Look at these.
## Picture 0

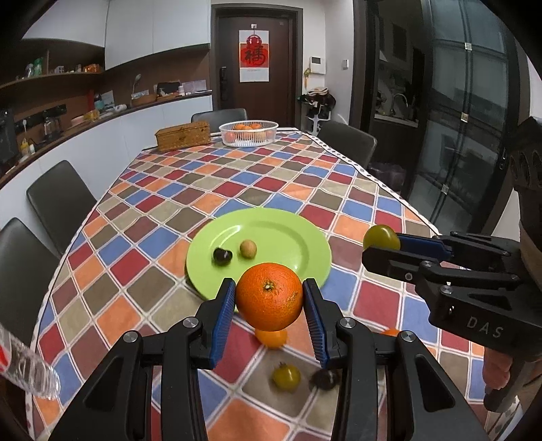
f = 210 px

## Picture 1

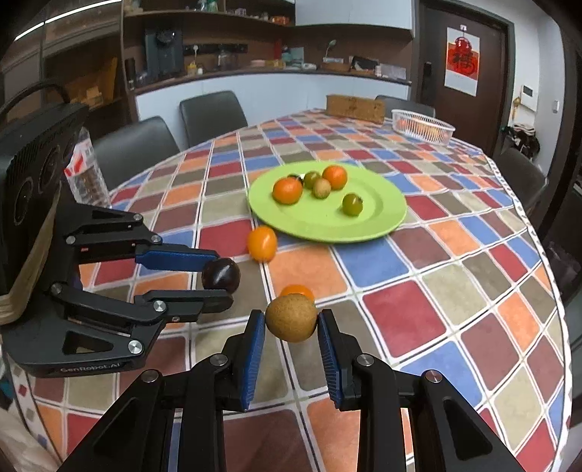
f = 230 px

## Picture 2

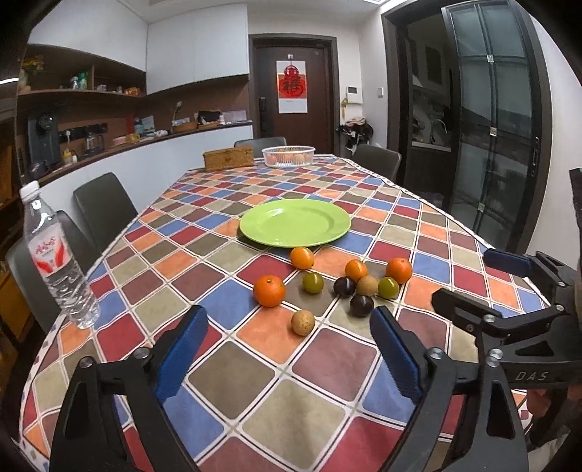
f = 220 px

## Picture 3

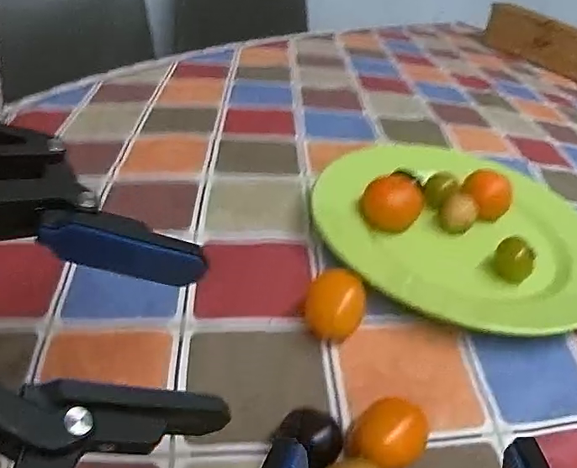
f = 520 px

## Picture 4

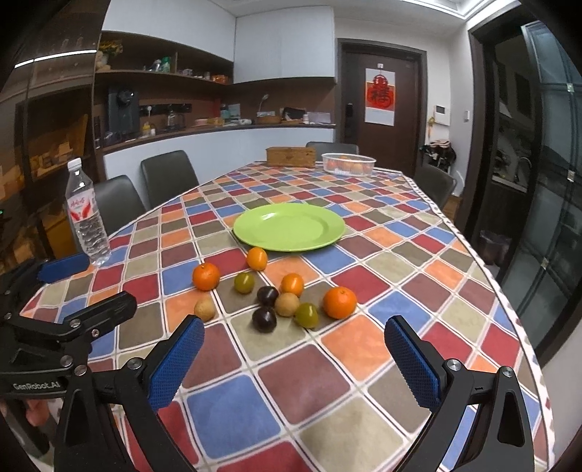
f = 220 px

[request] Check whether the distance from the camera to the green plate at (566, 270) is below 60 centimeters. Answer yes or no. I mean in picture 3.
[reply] yes
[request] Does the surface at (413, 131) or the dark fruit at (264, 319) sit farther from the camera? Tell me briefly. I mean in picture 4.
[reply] The surface at (413, 131).
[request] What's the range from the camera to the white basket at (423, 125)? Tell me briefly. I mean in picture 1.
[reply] It's about 66 centimeters away.
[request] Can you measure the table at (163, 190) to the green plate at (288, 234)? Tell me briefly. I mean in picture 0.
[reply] Straight line: 38 centimeters.
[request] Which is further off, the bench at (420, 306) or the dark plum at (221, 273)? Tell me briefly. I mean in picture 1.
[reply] The bench is more distant.
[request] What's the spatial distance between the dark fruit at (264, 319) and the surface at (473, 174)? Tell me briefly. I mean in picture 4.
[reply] That's roughly 209 centimeters.
